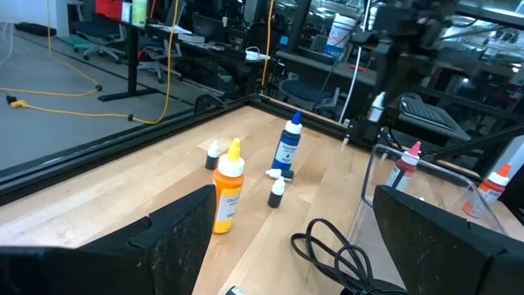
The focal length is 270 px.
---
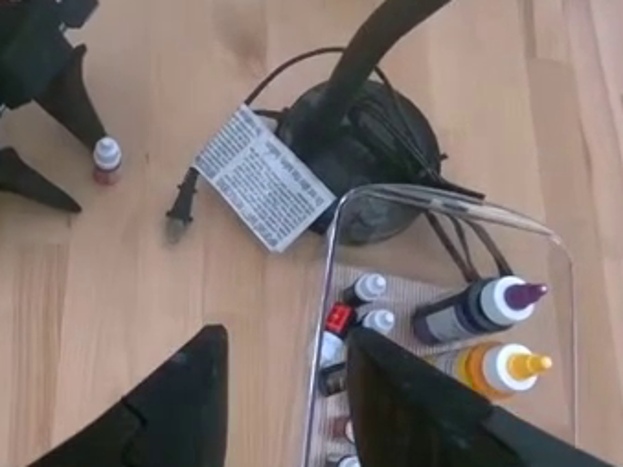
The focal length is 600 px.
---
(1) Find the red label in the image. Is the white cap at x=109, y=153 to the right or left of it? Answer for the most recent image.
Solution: left
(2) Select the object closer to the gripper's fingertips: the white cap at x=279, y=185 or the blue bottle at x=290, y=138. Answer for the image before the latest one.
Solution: white cap
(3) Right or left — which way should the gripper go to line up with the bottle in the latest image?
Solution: right
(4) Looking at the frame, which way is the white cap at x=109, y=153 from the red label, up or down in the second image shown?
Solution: up
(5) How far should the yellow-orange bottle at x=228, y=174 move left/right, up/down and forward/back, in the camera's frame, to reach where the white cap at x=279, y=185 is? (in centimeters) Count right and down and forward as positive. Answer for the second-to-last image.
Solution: [6.3, 2.6, 10.6]
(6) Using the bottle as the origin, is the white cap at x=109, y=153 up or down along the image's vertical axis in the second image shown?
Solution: up
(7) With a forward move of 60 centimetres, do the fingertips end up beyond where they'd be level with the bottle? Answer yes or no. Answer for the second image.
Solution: Yes.
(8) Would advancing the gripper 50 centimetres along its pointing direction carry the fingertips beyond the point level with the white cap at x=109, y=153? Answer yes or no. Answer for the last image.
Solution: Yes.
